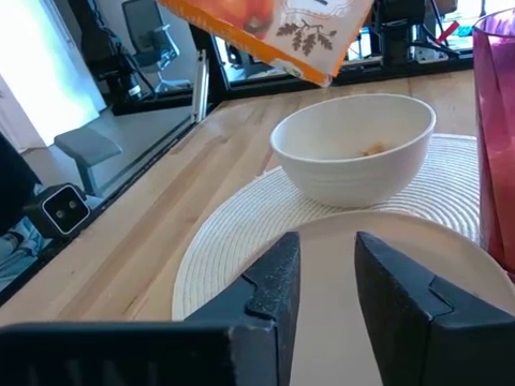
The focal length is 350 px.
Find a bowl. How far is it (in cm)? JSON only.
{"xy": [321, 138], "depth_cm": 38.4}
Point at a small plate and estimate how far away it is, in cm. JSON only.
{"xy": [333, 352], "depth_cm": 21.1}
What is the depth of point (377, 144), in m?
0.377
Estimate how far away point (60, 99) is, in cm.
315.2
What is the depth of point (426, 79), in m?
0.604
